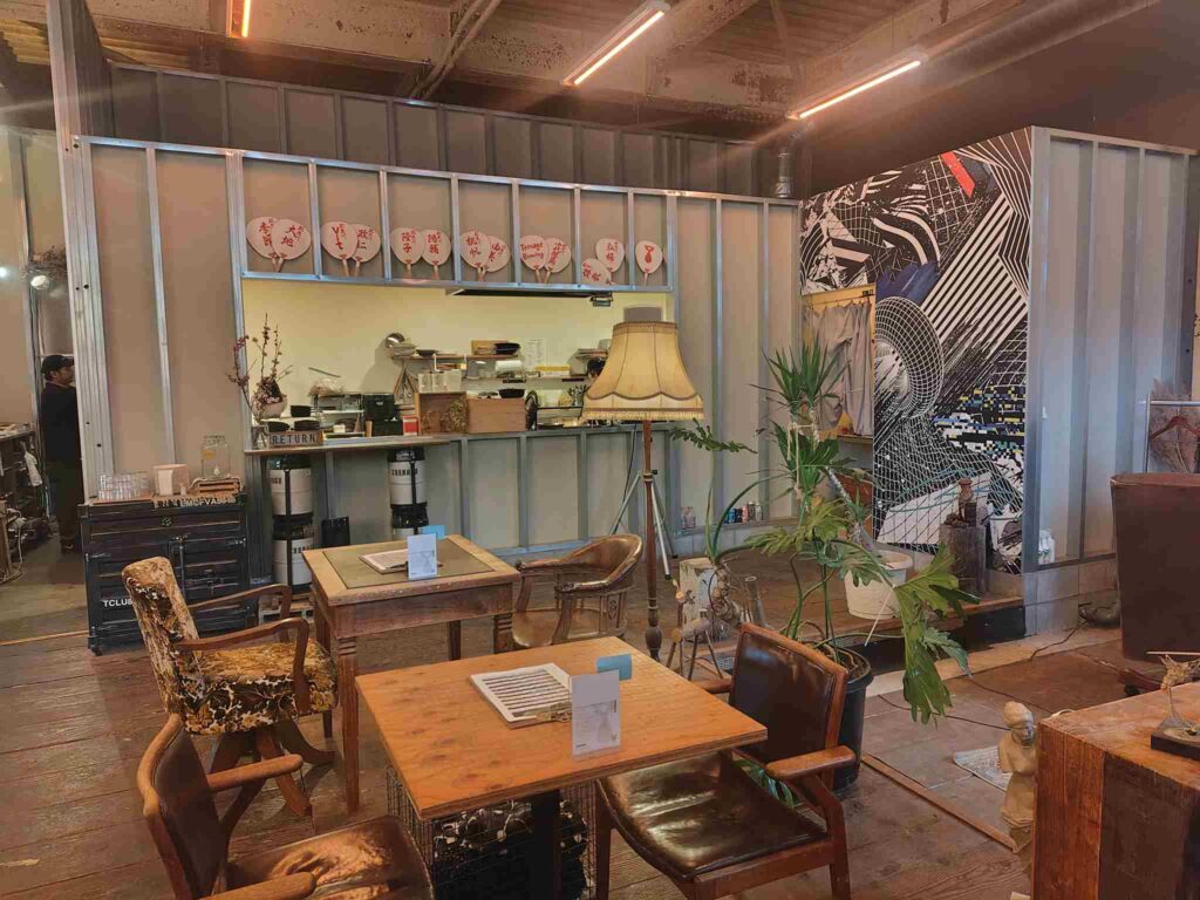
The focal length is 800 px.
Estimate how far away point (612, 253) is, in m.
6.01
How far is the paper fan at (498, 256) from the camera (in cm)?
565.0
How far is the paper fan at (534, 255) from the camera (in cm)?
578.8
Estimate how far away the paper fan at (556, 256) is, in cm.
585.7
